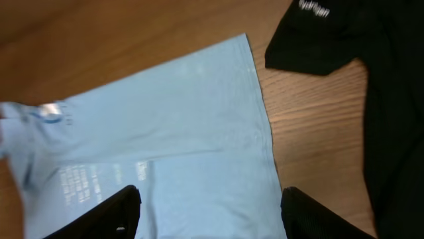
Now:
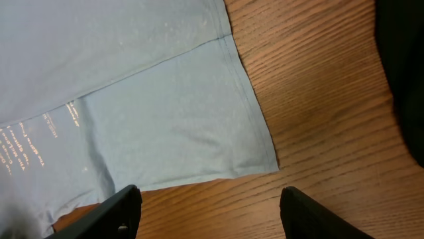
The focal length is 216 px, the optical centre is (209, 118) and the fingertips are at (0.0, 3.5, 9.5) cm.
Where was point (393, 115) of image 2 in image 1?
[371, 219]
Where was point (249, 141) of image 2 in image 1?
[272, 222]
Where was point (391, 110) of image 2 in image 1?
[370, 216]
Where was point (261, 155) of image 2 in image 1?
[278, 235]
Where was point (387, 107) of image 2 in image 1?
[366, 213]
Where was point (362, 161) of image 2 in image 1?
out of view
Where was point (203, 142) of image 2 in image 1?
[238, 215]
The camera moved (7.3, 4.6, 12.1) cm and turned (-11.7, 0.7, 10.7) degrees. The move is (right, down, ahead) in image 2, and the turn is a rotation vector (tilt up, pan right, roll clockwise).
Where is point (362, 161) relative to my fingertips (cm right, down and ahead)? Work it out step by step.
In image 1: out of view, so can't triangulate
Depth by eye ≈ 21.4 cm
Right of the camera = (x - centre x) * depth / focal length = (362 - 209) * 21.4 / 216 = 15.2 cm
Down from the camera = (y - centre y) * depth / focal length = (161 - 118) * 21.4 / 216 = 4.3 cm
From the fingertips = (right, down, depth) - fingertips = (15.2, 4.3, 21.4) - (0.0, 3.5, 9.5) = (15.2, 0.8, 11.9) cm
Between the fingers? no
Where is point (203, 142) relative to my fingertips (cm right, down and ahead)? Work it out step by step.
In image 1: (238, 215)
Lens distortion: small
Corrected for the turn = (238, 215) rotated by (11.7, -0.7, -10.7) degrees = (246, 160)
Shift in x = 246 - 203 = 43 px
Pixels from centre = 246 - 209 = 37 px
Depth = (focal length * move right - pixels from centre * move ahead) / shift = (216 * 7.3 - 37 * 12.1) / 43 = (1576.8 - 447.7) / 43 = 1129.1 / 43 = 26.3 cm
Right of the camera = (x - centre x) * depth / focal length = (203 - 209) * 26.3 / 216 = -0.7 cm
Down from the camera = (y - centre y) * depth / focal length = (142 - 118) * 26.3 / 216 = 2.9 cm
From the fingertips = (right, down, depth) - fingertips = (-0.7, 2.9, 26.3) - (0.0, 3.5, 9.5) = (-0.7, -0.6, 16.8) cm
Between the fingers? no
